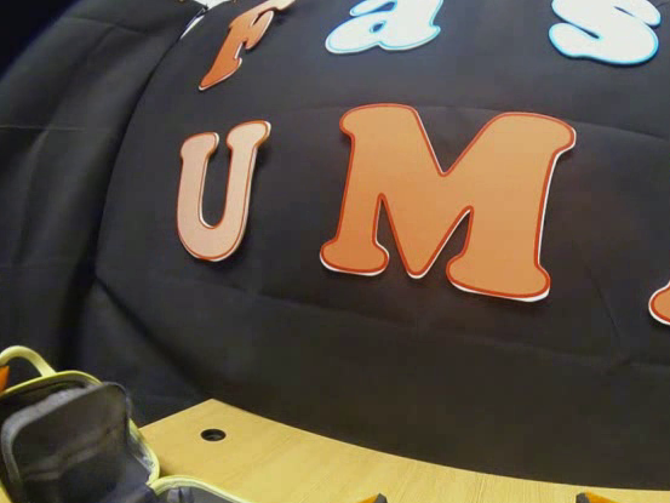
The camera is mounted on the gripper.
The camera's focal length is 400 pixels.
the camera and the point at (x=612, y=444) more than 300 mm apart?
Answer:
Yep
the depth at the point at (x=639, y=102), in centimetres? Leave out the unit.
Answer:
42.2
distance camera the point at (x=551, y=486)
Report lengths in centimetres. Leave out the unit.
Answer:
50.3
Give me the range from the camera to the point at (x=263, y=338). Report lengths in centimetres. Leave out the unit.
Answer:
75.6
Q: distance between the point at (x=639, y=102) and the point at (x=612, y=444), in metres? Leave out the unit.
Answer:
0.651
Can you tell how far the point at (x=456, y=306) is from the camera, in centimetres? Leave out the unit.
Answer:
56.2
